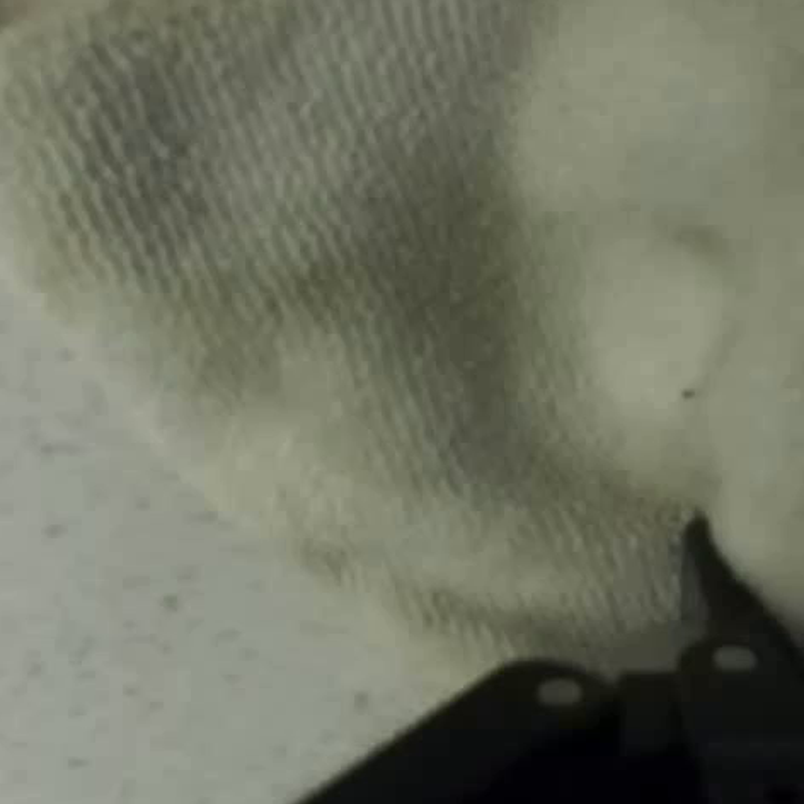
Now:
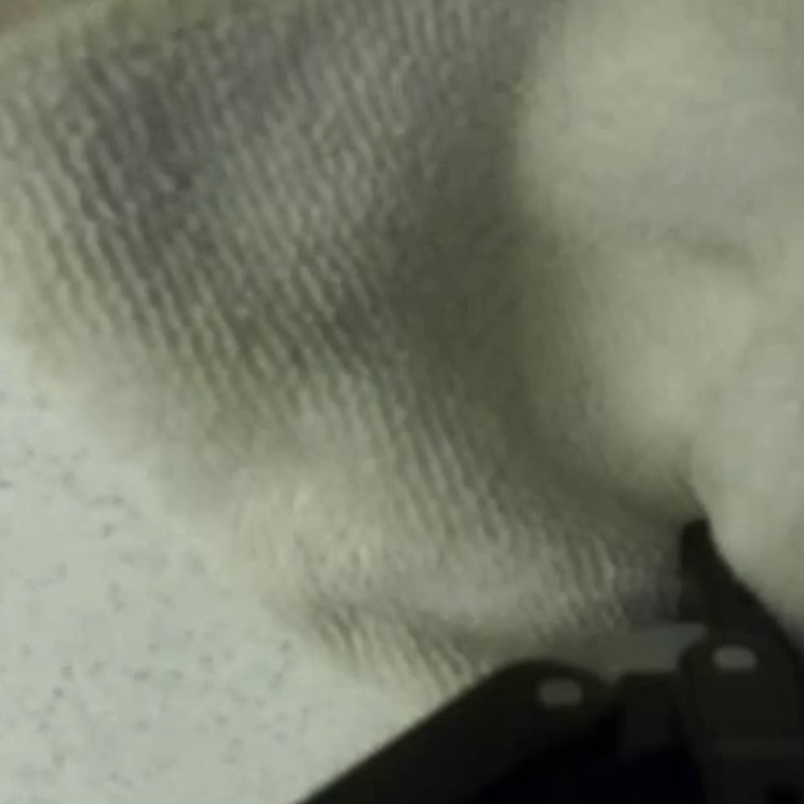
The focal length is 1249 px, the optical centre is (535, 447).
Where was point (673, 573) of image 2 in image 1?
moved
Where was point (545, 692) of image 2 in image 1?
on the gripper
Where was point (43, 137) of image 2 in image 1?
moved
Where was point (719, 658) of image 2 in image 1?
on the gripper
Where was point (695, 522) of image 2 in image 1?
moved
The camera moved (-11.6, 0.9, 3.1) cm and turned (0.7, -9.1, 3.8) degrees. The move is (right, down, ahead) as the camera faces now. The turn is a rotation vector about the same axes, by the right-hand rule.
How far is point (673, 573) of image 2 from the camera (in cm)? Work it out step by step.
Match in image 1: it moved, so can't triangulate
Depth by eye: about 16.0 cm
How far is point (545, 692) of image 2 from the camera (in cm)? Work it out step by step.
Match in image 1: it moves with the camera, so can't triangulate
Depth by eye: about 12.0 cm
